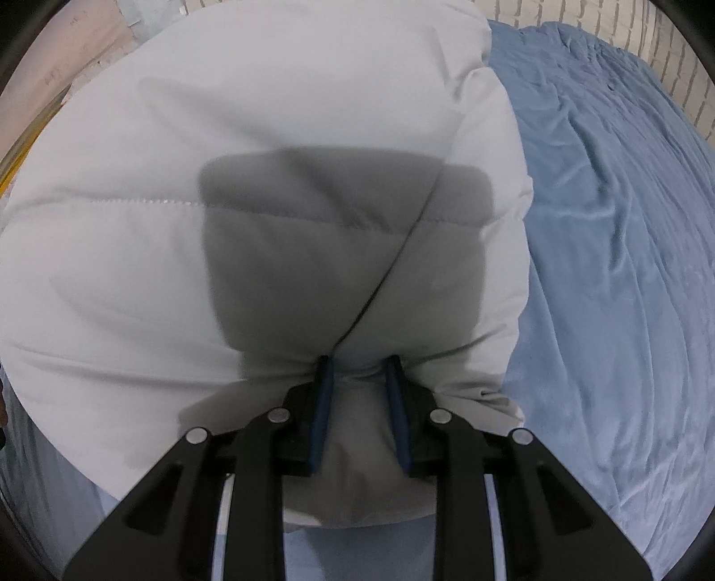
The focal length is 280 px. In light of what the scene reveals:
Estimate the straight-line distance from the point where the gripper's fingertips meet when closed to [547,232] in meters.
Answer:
0.161

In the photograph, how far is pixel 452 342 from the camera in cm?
9.8

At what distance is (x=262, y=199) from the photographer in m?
0.085

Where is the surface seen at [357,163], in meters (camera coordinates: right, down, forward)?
(0.000, -0.043, 0.083)

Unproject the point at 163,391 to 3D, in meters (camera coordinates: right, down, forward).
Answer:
(-0.079, 0.040, 0.085)

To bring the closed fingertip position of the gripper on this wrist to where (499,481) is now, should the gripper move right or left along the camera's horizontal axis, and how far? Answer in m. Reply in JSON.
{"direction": "right", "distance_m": 0.039}

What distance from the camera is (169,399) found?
0.086m

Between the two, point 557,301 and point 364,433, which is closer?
point 364,433

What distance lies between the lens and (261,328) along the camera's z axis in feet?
0.311

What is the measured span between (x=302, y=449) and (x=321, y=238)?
6.5cm

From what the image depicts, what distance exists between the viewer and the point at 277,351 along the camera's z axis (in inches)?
3.94

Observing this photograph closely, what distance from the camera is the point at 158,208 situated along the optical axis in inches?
3.10

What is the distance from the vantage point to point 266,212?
3.39 inches

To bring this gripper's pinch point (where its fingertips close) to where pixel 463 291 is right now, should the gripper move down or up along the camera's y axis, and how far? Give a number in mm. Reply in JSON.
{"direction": "up", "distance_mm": 37}

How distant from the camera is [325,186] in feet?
0.280

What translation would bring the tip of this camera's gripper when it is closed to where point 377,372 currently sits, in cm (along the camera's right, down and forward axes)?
(0.7, -0.4, -2.0)

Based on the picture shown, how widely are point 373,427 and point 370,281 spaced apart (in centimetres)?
5.5

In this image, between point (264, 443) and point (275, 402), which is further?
point (275, 402)

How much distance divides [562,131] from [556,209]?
144 mm

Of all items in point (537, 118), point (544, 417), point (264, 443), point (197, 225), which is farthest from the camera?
point (537, 118)

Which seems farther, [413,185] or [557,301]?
[557,301]

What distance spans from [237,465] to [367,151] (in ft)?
0.327

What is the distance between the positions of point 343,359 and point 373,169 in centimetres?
7.1

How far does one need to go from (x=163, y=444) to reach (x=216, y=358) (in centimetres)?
5.3

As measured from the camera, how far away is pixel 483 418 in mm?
89

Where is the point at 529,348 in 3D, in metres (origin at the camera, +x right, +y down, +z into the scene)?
(0.100, 0.032, 0.135)

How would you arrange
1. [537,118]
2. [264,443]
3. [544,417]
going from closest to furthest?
[264,443] < [544,417] < [537,118]
